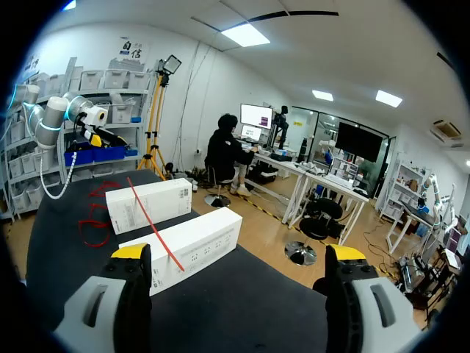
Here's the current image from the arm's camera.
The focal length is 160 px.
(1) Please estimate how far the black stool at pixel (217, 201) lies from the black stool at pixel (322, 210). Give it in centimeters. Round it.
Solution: 139 cm
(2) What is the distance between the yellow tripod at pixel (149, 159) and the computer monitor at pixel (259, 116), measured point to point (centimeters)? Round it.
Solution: 177 cm
